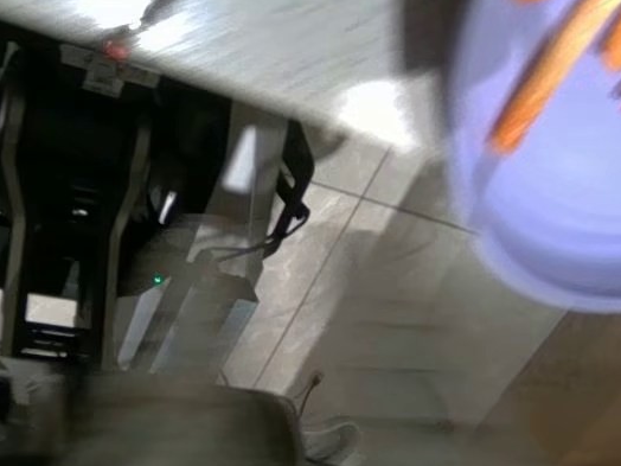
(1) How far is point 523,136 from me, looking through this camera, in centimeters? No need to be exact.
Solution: About 22 centimeters from the camera.
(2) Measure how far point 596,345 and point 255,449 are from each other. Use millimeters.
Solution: 1525 millimeters or so.
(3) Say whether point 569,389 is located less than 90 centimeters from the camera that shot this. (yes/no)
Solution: no
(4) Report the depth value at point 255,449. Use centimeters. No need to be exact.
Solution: Point 255,449 sits about 47 centimeters away.
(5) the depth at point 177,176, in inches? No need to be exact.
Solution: About 38 inches.
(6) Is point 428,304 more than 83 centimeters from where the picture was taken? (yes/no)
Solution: yes
